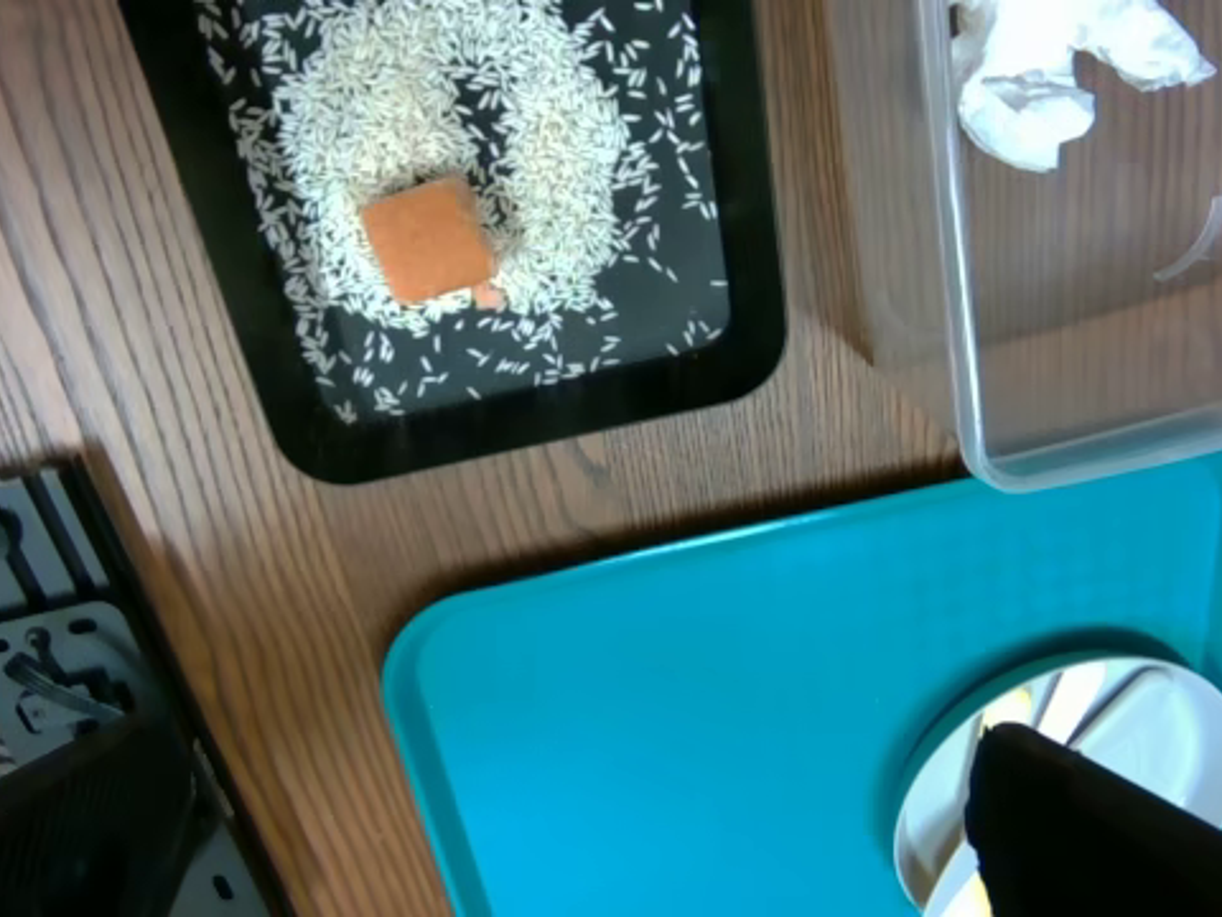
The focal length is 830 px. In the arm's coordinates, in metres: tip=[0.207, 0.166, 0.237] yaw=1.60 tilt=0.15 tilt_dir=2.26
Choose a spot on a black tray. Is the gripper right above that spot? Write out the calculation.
Black tray: at (350, 454)
Where the gripper would land: (504, 327)
Offset right in the picture ~ -0.062 m
Offset up in the picture ~ -0.047 m
Picture right, in the arm's axes = (cos(yaw), sin(yaw)) = (cos(1.60), sin(1.60)) = (-0.029, 1.000)
Picture up, in the arm's axes = (-sin(yaw), cos(yaw)) = (-1.000, -0.029)
Move = offset right * picture right + offset up * picture up = -0.062 * (-0.029, 1.000) + (-0.047) * (-1.000, -0.029) = (0.049, -0.061) m
Target = tip + move = (0.207, 0.166) + (0.049, -0.061) = (0.256, 0.105) m
Distance to move = sqrt(0.049**2 + (-0.061)**2) = 0.078 m
Lined up (within 0.02 m)? 0.078 >= 0.02, so no
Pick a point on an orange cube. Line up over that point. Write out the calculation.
Orange cube: at (421, 225)
Where the gripper would land: (504, 327)
Offset right in the picture ~ -0.028 m
Offset up in the picture ~ 0.041 m
Picture right, in the arm's axes = (cos(yaw), sin(yaw)) = (cos(1.60), sin(1.60)) = (-0.029, 1.000)
Picture up, in the arm's axes = (-sin(yaw), cos(yaw)) = (-1.000, -0.029)
Move = offset right * picture right + offset up * picture up = -0.028 * (-0.029, 1.000) + 0.041 * (-1.000, -0.029) = (-0.040, -0.029) m
Target = tip + move = (0.207, 0.166) + (-0.040, -0.029) = (0.167, 0.137) m
Distance to move = sqrt((-0.040)**2 + (-0.029)**2) = 0.049 m
Lined up before the move (within 0.02 m)? 0.049 >= 0.02, so no
